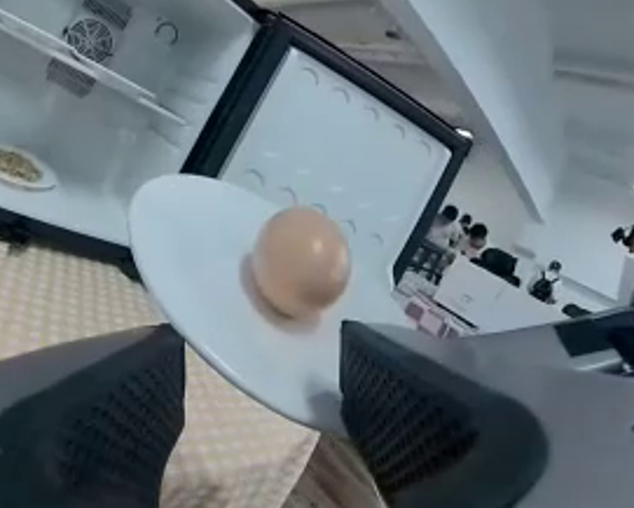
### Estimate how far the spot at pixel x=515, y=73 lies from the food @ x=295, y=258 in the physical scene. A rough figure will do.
3602 mm

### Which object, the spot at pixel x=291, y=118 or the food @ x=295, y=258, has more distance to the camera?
the spot at pixel x=291, y=118

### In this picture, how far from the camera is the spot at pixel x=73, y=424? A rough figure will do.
55 mm

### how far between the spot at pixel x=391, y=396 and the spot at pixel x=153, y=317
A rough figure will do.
467 mm

